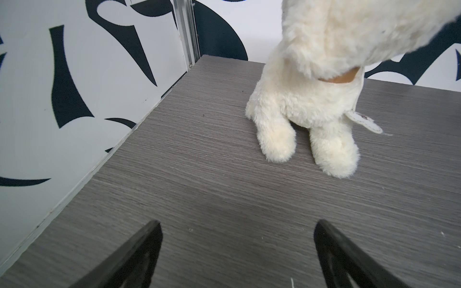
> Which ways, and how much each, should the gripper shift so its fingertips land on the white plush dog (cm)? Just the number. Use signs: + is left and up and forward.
[-6.2, +9.6, +4.6]
